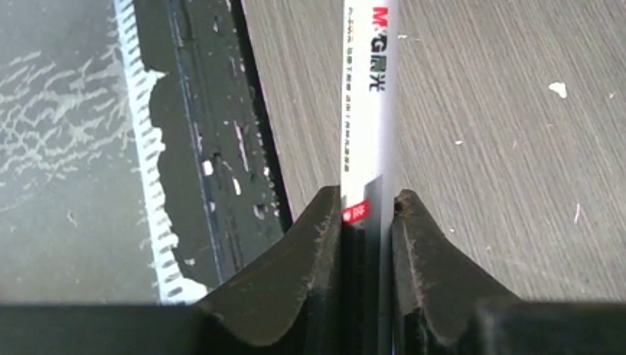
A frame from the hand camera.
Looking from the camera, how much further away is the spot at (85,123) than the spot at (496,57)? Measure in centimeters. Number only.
23.6
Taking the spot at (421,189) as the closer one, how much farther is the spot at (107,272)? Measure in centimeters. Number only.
17.0
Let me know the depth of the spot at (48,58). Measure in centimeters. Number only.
62.6
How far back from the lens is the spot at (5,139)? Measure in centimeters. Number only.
66.0
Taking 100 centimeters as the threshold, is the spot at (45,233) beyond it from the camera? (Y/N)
N
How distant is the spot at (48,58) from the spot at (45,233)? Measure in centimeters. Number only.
16.9
